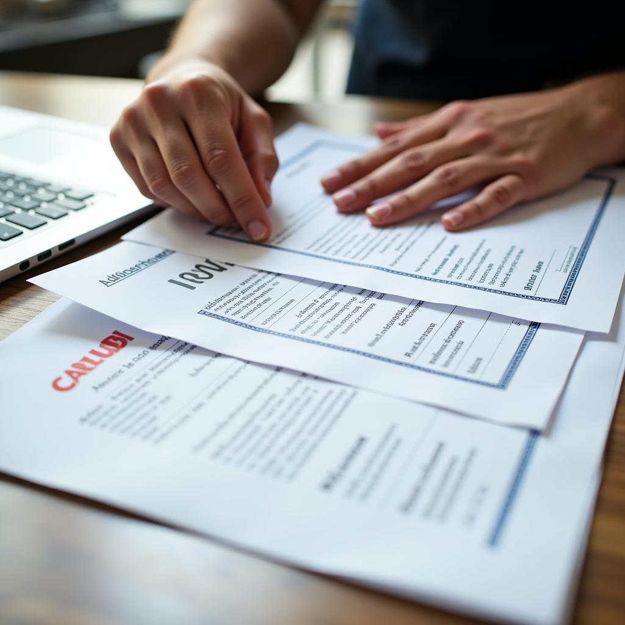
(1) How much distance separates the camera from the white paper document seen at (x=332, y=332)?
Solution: 43.0 centimeters
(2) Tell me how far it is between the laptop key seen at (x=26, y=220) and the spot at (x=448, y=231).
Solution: 23.4 centimeters
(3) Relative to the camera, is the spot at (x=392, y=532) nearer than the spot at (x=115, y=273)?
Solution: Yes
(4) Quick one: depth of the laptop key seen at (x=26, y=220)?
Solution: 50.2 centimeters
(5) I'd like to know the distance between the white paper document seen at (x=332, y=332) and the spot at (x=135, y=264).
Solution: 12.2 centimeters
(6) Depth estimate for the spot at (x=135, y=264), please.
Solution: 48.5 centimeters
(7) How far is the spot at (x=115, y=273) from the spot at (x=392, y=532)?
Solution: 21.1 centimeters
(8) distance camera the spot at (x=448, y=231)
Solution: 51.6 centimeters
